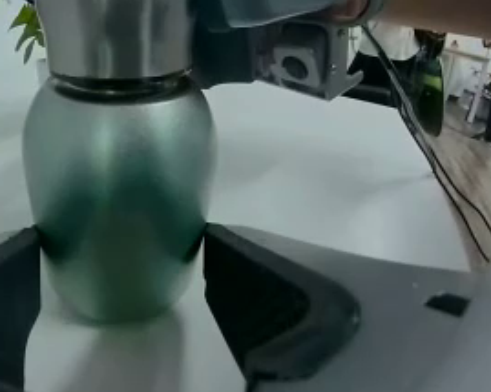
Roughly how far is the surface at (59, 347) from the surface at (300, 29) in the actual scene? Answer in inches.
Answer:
Roughly 8.2 in in a straight line.
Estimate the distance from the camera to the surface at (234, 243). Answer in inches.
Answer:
I'd estimate 3.6 in.
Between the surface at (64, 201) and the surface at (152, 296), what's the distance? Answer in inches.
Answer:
I get 2.0 in.
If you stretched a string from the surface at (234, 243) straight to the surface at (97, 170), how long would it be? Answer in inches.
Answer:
Approximately 1.9 in.
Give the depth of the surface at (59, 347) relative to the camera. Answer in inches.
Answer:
Approximately 4.0 in.
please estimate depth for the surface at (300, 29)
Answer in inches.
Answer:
Around 6.3 in.
